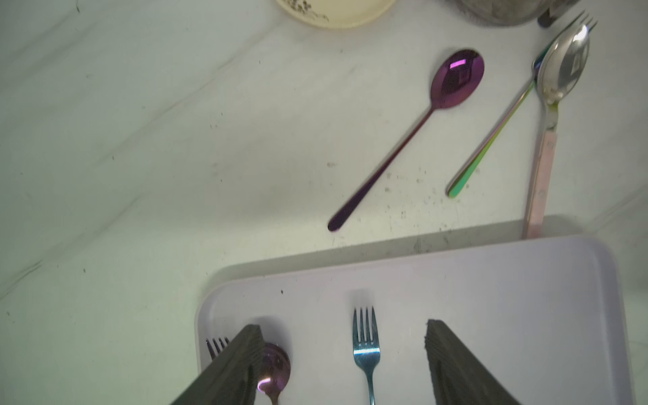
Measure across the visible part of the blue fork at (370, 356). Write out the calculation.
Real size ~ 2.3 cm
Opposite edges: (354, 358), (380, 355)
Size in the image = sqrt((380 - 354)**2 + (358 - 355)**2) = 26 px
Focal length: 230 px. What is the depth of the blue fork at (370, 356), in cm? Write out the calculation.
Depth = focal length * real size / size in the image = 230 * 2.3 / 26 = 20.3 cm
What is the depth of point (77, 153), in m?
0.209
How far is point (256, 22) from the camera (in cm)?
22.0
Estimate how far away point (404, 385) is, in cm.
20.4
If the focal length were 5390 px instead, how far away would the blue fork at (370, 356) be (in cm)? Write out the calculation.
Depth = focal length * real size / size in the image = 5390 * 2.3 / 26 = 476.8 cm
